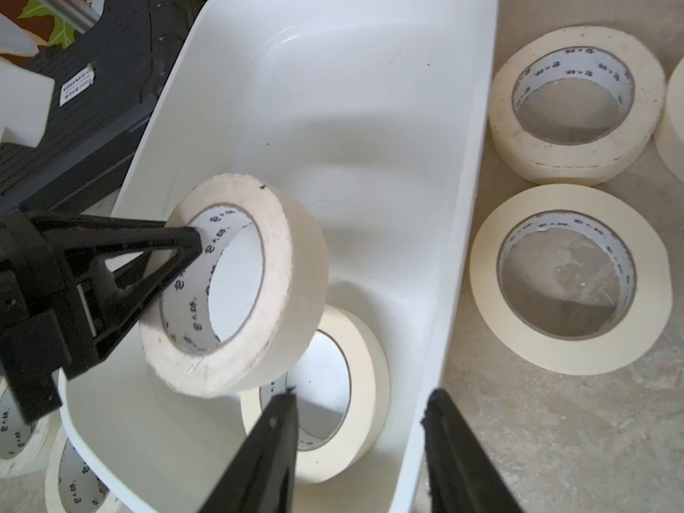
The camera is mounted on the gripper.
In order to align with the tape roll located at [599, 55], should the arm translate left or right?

Right for the tape roll located at [599, 55].

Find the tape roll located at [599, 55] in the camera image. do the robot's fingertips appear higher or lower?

In the camera image, the robot's fingertips appear lower than the tape roll located at [599, 55].

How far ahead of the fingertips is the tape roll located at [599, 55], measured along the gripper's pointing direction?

Looks like 23.9cm.

